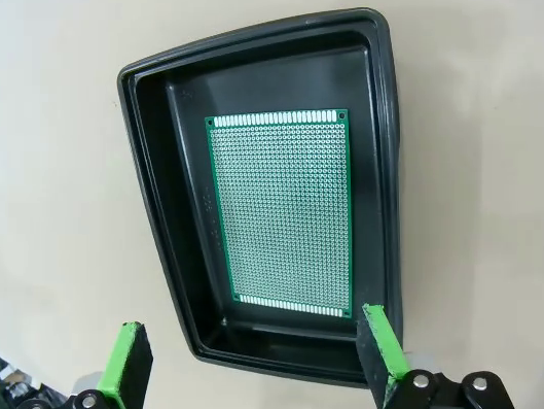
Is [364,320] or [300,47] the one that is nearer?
[364,320]

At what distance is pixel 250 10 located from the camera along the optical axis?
0.174 meters

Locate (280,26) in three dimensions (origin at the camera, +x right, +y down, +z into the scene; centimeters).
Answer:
(0.3, -7.4, 14.3)

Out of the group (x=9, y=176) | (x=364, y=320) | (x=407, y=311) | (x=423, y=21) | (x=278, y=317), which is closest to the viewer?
(x=364, y=320)

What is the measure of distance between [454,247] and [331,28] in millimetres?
121

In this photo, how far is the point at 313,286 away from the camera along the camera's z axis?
212 mm

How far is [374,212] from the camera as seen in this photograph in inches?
7.19

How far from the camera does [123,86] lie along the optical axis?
18.0 cm

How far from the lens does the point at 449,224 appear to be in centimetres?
17.1

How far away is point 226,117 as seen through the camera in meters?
0.198

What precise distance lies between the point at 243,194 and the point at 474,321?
15.1cm

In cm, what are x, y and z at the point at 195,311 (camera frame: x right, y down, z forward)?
(-4.9, 6.8, 22.6)

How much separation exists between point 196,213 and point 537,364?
0.233 meters

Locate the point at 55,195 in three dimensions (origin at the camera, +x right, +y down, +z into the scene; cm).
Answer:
(-18.6, -1.0, 28.3)

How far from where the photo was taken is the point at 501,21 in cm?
13.0

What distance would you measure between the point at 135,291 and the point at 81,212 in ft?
0.253

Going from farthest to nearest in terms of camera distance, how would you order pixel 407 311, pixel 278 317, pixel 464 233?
1. pixel 278 317
2. pixel 407 311
3. pixel 464 233

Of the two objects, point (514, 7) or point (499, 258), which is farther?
point (499, 258)

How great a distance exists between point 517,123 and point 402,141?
0.058 meters

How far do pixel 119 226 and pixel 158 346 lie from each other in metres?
0.113

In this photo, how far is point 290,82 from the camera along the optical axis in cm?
17.8

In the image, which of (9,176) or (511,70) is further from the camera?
(9,176)

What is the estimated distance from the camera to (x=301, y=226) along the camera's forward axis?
0.660 feet
